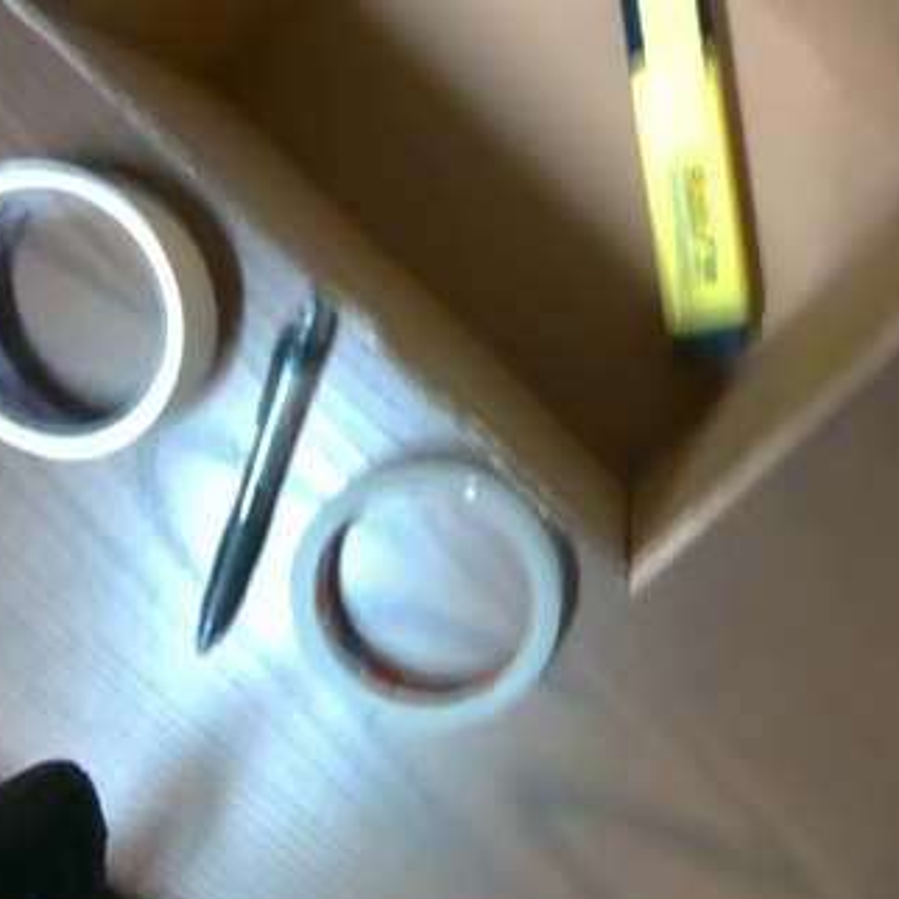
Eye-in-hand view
To line the gripper up with the yellow highlighter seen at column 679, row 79 in its own frame, it must move 2.9 inches up.
For the fingers to line up with the white tape roll seen at column 51, row 428, the hand should shift 6.4 inches left.
The axial distance from the jaws to the yellow highlighter is 7.9 inches.
Relative to my fingers, the yellow highlighter is on my right.
To be level with the white tape roll seen at column 51, row 428, the gripper must still advance 8.4 inches.
